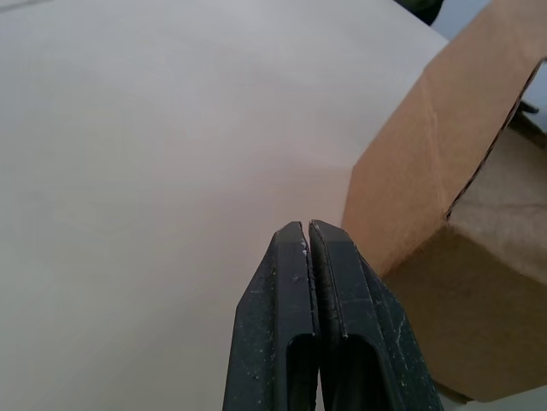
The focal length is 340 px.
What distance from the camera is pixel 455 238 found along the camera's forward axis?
7.4 cm

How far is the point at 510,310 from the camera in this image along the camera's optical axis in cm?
8.4

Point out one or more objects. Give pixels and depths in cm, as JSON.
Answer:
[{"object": "box", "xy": [444, 214], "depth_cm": 7.6}]

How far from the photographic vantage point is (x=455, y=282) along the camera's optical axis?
0.083 metres

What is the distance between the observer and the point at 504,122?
2.86 inches

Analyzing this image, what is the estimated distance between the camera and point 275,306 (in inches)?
2.42

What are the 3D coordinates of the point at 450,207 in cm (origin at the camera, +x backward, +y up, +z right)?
(-7.6, -0.1, 4.0)

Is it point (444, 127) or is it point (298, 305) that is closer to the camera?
point (298, 305)

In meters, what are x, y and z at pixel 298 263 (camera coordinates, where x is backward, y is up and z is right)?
(-0.070, -0.012, 0.005)

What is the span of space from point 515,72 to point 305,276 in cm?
7.3

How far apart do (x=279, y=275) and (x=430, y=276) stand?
4.1 centimetres

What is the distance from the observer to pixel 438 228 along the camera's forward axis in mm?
76

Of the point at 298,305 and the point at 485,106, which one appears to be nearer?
the point at 298,305

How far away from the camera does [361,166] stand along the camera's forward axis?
173 mm

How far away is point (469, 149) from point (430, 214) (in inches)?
0.69

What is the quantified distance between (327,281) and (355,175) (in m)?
0.117

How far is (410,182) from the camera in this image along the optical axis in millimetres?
101
